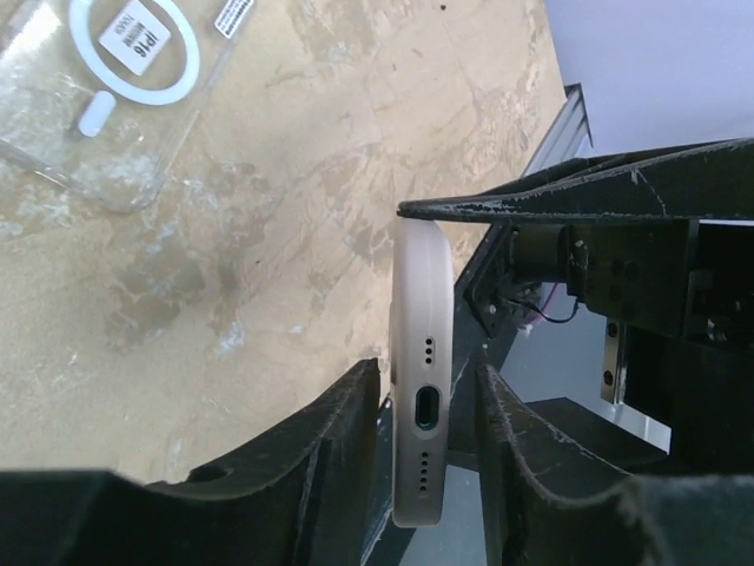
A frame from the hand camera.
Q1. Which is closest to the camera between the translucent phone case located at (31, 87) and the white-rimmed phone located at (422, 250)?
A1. the white-rimmed phone

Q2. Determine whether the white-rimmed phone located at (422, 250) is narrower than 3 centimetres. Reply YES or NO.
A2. YES

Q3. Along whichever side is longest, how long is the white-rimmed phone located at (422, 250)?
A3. 2.9 inches

